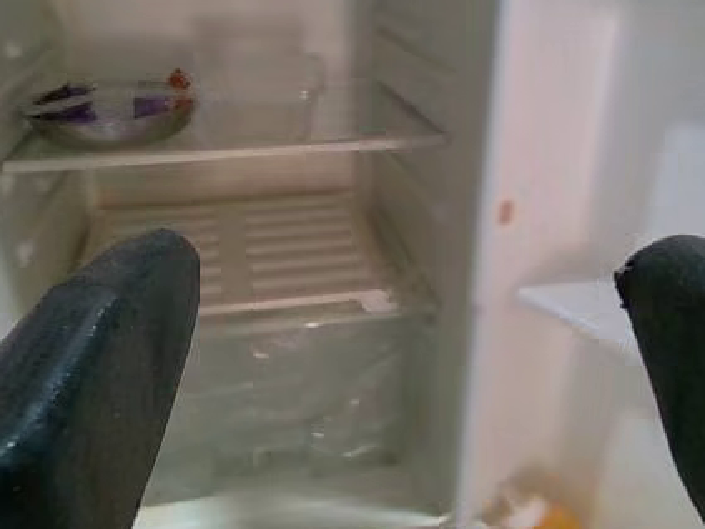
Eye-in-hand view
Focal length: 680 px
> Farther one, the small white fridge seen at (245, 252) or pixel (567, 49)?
The small white fridge seen at (245, 252)
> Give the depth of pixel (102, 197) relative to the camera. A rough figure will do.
Roughly 86 cm
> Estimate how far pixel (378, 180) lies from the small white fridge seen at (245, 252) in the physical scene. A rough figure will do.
Roughly 19 cm
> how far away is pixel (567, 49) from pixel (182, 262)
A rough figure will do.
Roughly 34 cm
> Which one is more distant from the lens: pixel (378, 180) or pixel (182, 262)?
Pixel (378, 180)
